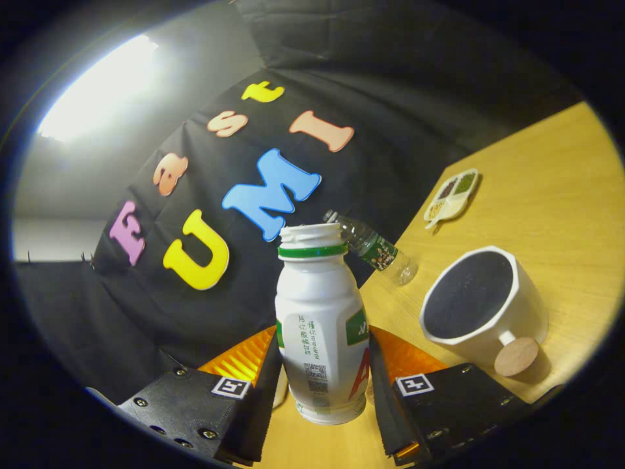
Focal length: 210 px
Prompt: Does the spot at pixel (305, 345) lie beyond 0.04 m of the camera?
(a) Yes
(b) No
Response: a

